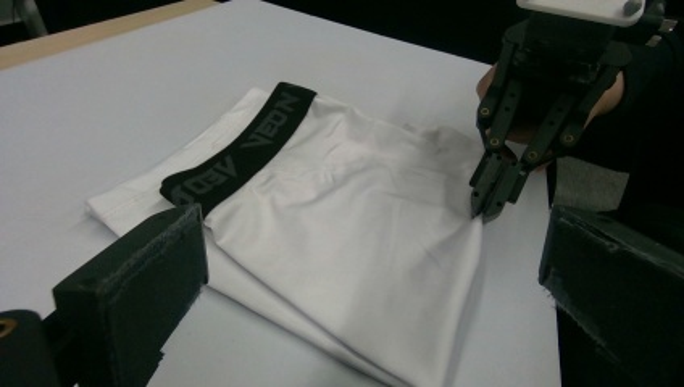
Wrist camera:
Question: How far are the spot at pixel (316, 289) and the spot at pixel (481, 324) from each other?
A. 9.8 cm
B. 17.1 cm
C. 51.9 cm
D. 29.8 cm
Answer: A.

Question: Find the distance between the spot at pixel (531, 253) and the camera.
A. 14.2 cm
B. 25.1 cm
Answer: B.

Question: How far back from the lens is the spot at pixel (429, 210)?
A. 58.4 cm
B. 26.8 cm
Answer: B.

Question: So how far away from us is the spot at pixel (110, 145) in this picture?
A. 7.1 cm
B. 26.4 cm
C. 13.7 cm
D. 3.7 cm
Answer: B.

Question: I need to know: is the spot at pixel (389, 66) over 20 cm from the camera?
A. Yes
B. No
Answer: A.

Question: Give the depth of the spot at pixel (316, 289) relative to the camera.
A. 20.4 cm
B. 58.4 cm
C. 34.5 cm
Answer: A.

